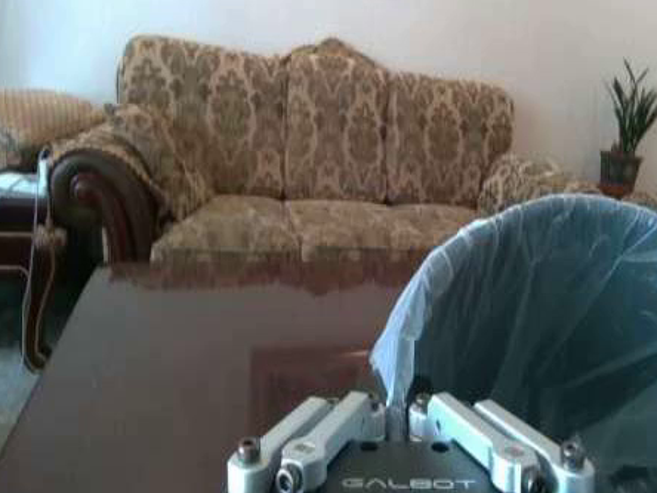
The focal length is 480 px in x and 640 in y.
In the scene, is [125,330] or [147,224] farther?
[147,224]

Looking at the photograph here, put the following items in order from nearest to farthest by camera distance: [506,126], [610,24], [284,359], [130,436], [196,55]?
[130,436]
[284,359]
[196,55]
[506,126]
[610,24]

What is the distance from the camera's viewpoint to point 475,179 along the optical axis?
102.12 inches

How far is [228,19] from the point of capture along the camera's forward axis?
8.298 ft

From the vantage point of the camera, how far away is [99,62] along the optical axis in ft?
8.03

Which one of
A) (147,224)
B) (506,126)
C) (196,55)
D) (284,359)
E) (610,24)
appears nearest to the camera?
(284,359)

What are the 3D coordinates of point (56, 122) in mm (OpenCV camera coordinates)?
(-1105, -384, 2043)

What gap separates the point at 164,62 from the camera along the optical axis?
223.2cm

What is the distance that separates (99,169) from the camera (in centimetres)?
170.5

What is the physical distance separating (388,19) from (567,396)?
2617 mm

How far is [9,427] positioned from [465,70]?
2539 mm

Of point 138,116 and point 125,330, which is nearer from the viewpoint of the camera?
point 125,330

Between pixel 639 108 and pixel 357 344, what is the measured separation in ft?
9.16

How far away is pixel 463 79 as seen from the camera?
9.393ft

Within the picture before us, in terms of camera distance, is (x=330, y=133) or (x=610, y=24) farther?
(x=610, y=24)

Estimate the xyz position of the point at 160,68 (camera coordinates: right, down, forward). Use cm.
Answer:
(-75.7, -60.7, 222.6)

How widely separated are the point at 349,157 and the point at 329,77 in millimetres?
319

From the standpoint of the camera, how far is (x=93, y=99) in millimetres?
2477

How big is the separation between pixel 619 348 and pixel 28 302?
196.5cm

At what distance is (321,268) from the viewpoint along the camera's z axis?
150.3cm

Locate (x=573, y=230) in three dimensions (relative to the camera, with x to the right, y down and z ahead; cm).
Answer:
(16.0, -0.8, 30.2)

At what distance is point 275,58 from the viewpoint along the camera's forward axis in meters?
2.40

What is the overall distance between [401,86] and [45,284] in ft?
5.70
